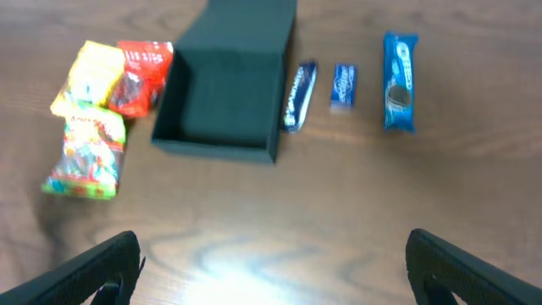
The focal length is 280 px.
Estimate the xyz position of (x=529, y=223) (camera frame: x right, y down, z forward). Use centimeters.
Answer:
(38.9, 10.7, 40.6)

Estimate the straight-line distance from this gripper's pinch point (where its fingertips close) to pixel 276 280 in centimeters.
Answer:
37.5

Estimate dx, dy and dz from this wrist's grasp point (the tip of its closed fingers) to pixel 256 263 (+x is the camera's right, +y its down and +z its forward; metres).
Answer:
(-0.019, 0.145, 0.347)

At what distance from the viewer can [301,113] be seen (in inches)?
19.26

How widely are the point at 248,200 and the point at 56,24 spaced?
64.5 cm

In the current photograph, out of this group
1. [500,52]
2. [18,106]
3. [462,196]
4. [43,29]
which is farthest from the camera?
[43,29]

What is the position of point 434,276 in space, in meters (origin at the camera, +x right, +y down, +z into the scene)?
(0.047, 0.036, 0.077)

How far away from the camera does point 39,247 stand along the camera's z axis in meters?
0.50

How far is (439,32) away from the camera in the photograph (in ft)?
1.69

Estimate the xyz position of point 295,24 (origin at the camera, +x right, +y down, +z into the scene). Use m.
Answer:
(0.055, -0.260, 0.563)

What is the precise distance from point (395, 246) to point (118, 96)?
558 millimetres

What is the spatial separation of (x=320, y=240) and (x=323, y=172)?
0.11 meters

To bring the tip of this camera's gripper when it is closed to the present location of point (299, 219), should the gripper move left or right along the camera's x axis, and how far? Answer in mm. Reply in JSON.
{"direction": "right", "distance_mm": 51}

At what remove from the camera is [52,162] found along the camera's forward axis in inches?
21.52

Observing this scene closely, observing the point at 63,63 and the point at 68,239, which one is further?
the point at 63,63

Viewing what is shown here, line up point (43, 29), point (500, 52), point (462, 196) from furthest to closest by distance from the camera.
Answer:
point (43, 29), point (500, 52), point (462, 196)

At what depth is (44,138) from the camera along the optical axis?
0.57 metres

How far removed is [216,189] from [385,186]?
0.29 metres

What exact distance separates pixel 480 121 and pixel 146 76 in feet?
1.99

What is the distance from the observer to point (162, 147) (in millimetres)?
456

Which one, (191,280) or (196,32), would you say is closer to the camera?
(191,280)

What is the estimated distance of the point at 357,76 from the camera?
51.1 centimetres

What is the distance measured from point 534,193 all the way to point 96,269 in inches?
22.40

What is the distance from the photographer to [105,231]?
0.49 meters

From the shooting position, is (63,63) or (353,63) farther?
(63,63)

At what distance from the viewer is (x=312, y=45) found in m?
0.54

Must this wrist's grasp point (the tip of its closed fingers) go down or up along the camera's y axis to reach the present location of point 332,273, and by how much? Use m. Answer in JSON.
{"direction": "down", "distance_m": 0.154}
